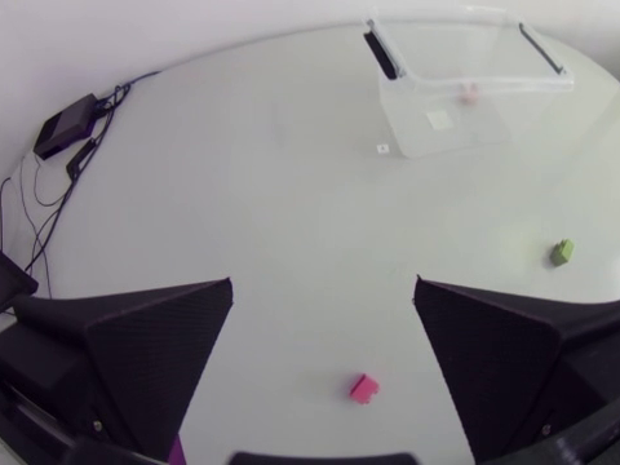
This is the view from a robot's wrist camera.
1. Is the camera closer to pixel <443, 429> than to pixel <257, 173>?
yes
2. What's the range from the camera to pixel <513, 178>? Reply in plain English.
Along the camera's viewing axis, pixel <513, 178> is 389 mm out.
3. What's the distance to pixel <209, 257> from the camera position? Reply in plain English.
The depth of pixel <209, 257> is 413 mm.
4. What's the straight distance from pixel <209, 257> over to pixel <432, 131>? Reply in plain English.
Going straight from pixel <209, 257> to pixel <432, 131> covers 369 mm.
